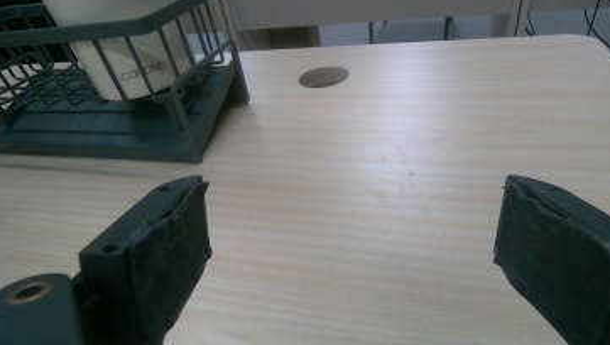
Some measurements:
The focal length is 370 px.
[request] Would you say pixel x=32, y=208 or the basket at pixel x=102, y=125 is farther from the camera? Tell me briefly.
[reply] Looks like the basket at pixel x=102, y=125.
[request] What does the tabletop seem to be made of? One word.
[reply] Wood
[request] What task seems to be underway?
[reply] Unclear; nothing is being gripped
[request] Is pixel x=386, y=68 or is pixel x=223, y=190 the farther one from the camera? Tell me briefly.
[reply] Pixel x=386, y=68 is deeper.
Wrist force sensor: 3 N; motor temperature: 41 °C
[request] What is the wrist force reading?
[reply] The wrist force sensor reads 3 N.
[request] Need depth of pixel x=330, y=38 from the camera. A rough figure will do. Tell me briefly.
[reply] Around 232 centimetres.
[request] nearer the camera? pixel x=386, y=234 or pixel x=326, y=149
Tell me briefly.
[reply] It looks like pixel x=386, y=234 is nearer.
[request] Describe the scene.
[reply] A dark green wire rack holding a white container sits on a pale tabletop at the upper left. The tabletop has a round hole near its far edge. Two dark gripper jaws reach in from the left and right.
